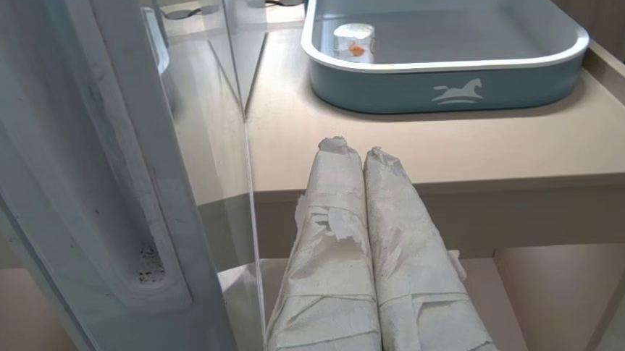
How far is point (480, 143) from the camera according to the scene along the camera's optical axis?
496mm

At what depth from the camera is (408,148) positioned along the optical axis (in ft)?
1.634

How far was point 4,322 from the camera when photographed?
66.8 centimetres

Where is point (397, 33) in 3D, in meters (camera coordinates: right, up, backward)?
(0.133, 0.223, -0.753)

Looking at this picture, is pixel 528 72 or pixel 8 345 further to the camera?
pixel 8 345

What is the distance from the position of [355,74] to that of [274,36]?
28.9 cm

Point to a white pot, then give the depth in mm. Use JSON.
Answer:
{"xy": [355, 42], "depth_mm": 584}

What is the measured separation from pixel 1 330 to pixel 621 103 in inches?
33.99

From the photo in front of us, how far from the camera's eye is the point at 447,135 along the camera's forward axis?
511 millimetres

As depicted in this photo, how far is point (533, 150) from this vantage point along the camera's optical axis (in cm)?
47.8

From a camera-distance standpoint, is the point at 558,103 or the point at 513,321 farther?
the point at 513,321

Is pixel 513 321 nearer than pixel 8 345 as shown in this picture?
No

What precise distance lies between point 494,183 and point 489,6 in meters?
0.473

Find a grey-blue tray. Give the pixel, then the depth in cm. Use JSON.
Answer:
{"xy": [449, 89], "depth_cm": 53.2}

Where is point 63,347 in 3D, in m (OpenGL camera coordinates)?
(-0.425, -0.294, -0.793)

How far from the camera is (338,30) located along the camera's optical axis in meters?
0.600

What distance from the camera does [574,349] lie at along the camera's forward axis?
669 mm

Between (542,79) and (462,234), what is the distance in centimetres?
19.9

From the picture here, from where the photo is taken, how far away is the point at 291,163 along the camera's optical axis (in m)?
0.490
